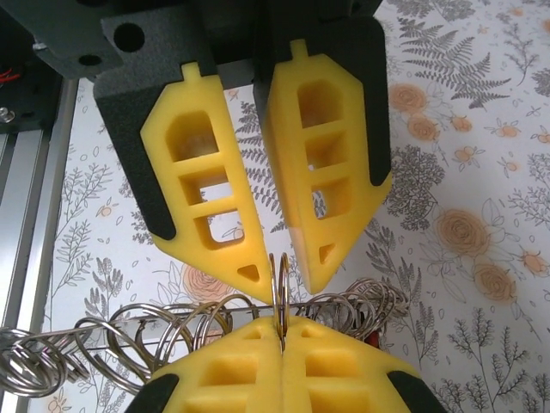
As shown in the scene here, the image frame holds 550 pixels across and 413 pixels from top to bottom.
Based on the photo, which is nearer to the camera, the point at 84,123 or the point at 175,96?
the point at 175,96

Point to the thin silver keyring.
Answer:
(279,288)

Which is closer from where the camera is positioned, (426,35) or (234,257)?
(234,257)

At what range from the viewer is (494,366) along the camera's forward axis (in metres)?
0.213

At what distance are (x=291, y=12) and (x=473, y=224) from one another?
25.0 centimetres

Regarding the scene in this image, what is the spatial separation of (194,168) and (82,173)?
0.251 m

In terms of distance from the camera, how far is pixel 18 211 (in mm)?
264

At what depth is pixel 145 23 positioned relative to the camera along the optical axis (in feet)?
0.231

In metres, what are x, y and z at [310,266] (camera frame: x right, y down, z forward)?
(0.009, 0.016, 0.092)

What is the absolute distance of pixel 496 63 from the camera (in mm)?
363

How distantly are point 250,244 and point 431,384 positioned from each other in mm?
189

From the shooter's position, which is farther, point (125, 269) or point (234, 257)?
point (125, 269)

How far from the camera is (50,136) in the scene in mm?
302

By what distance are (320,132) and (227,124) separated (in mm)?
23

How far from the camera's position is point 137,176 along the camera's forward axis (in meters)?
0.077

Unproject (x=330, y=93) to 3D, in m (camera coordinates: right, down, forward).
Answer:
(0.013, -0.028, 0.083)

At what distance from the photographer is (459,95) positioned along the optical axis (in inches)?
13.25

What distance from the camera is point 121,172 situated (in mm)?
283
